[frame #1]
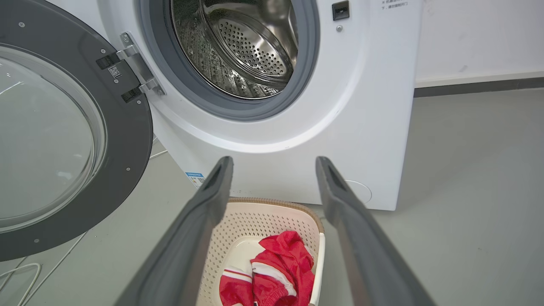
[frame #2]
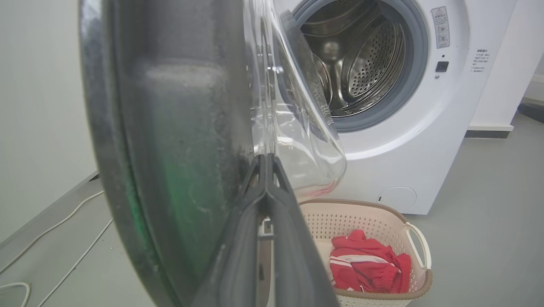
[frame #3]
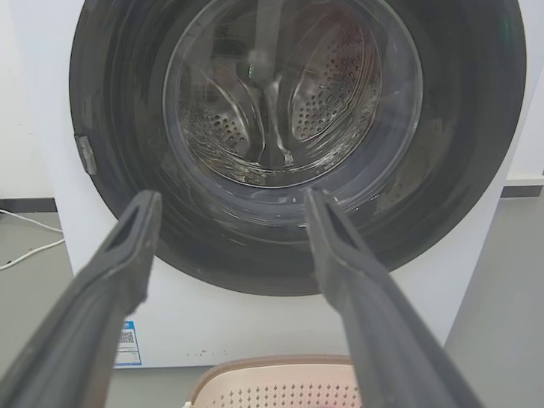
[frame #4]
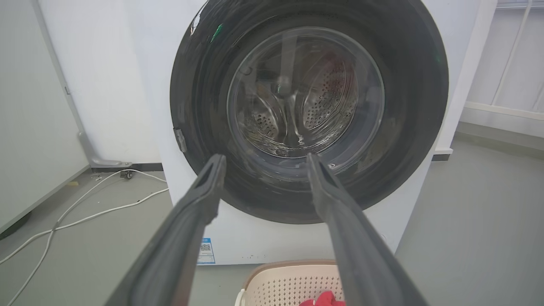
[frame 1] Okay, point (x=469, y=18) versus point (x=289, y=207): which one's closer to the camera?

Point (x=289, y=207), by the look of it.

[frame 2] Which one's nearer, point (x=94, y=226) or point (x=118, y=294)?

Point (x=118, y=294).

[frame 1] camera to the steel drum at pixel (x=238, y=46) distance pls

About 765 millimeters.

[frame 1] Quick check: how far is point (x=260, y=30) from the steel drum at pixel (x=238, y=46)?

Straight line: 107 millimeters.

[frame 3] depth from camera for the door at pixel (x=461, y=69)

I'd estimate 401 millimeters.

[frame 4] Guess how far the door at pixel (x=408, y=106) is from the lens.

It's about 376 millimeters away.

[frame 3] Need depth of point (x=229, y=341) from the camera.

632 millimeters from the camera.

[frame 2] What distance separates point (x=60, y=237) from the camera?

Roughly 720 millimeters from the viewpoint.

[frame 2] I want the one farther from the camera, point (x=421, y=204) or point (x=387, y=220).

Point (x=421, y=204) is farther.

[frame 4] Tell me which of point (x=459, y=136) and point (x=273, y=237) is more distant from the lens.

Point (x=459, y=136) is the farther one.

